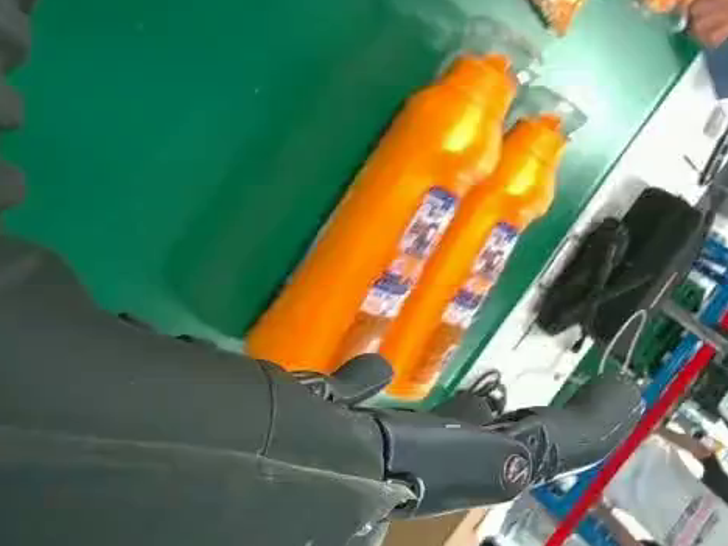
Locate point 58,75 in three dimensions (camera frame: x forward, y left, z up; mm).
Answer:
(311, 130, 86)

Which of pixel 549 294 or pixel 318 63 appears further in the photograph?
pixel 549 294

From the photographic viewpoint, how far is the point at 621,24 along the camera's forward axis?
62.3 cm

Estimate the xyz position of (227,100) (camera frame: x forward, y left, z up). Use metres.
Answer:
(0.377, 0.072, 0.094)

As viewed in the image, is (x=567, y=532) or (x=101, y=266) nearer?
(x=101, y=266)

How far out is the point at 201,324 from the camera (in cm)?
47.8

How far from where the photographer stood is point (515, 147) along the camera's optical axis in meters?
0.545

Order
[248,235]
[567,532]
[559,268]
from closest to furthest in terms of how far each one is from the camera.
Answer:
[248,235] < [559,268] < [567,532]

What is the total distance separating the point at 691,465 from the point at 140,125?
8.674 ft

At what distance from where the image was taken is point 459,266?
0.555 m

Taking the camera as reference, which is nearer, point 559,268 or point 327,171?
point 327,171

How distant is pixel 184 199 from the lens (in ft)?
1.314

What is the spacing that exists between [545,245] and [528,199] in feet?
0.947

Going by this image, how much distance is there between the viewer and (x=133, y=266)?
406 millimetres

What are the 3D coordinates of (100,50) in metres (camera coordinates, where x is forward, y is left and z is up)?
(0.315, 0.115, 0.099)

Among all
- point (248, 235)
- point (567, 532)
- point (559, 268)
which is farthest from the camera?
point (567, 532)

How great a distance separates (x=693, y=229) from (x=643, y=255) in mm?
117

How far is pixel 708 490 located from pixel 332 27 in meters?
2.551

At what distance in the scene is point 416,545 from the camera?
86.6 cm

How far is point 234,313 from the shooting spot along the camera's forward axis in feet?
1.625

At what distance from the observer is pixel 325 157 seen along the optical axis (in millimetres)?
458

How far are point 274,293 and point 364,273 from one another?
3.46 inches

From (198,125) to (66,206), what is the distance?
7.5 cm
